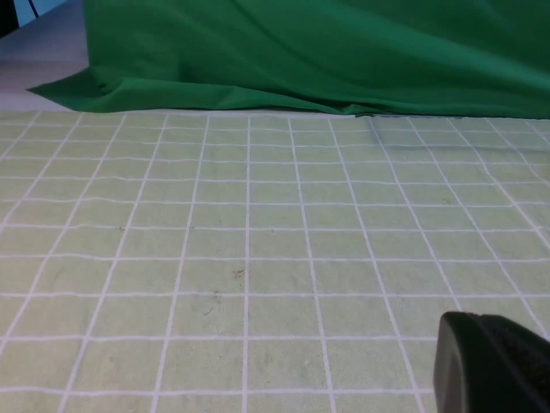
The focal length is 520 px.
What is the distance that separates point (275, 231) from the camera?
0.416 meters

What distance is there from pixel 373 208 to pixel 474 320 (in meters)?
0.347

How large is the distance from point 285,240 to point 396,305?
10.2 cm

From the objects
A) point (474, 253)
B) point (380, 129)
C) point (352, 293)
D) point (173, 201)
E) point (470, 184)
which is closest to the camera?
point (352, 293)

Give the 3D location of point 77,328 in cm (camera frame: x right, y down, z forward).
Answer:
(-12.2, 7.5, 32.0)

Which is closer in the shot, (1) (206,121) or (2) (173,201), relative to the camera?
(2) (173,201)

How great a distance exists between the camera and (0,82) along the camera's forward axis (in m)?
0.678

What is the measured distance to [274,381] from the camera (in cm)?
29.1

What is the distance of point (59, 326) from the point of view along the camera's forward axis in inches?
12.63

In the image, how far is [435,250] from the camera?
1.319ft

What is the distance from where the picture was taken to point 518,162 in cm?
53.5

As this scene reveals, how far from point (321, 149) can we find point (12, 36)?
23.74 inches

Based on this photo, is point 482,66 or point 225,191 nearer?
point 225,191

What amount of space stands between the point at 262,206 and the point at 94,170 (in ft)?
0.555

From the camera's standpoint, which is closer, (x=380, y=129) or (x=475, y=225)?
(x=475, y=225)

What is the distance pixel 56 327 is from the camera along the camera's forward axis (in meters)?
0.321

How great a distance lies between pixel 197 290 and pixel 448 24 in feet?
1.440

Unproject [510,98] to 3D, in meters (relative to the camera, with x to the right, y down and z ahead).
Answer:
(0.287, -0.131, 0.631)

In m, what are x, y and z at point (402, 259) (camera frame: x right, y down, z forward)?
(0.097, 0.040, 0.391)

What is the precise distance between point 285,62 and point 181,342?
0.399 m

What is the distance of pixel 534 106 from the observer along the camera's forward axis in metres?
0.635

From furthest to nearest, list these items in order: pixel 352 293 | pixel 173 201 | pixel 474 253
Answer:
pixel 173 201 → pixel 474 253 → pixel 352 293

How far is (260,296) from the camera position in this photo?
349 millimetres
